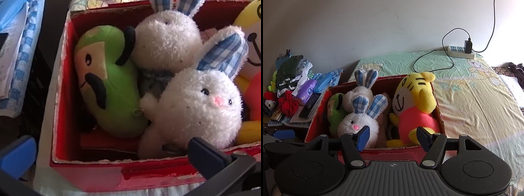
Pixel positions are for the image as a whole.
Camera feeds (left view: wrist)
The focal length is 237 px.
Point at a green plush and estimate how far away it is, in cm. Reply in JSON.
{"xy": [110, 86], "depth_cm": 23.2}
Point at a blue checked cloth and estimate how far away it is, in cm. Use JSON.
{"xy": [30, 48], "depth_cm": 46.9}
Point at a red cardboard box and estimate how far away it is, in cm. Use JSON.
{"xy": [106, 175], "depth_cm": 19.2}
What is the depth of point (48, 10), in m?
0.791
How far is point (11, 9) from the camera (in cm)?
51.0
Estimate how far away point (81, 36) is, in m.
0.274
